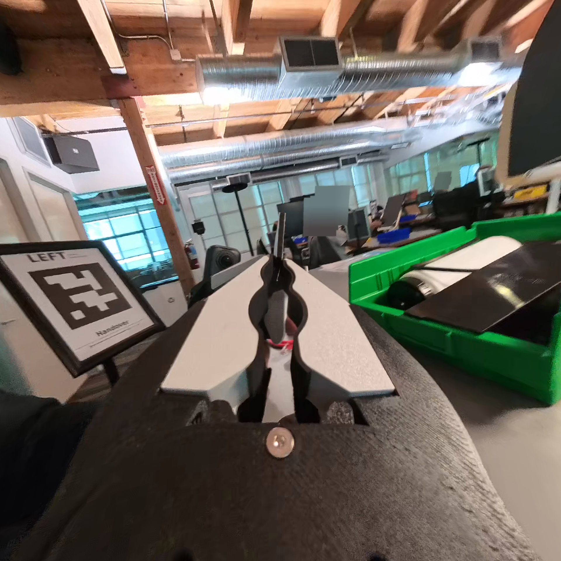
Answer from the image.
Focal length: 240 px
point (516, 29) depth (from camera): 12.3 ft
point (44, 2) depth (from camera): 6.6 ft
point (81, 71) z-depth: 8.0 ft
farther object (point (352, 344) | point (15, 351)): point (15, 351)
camera-to-point (171, 174) distance: 15.5 ft
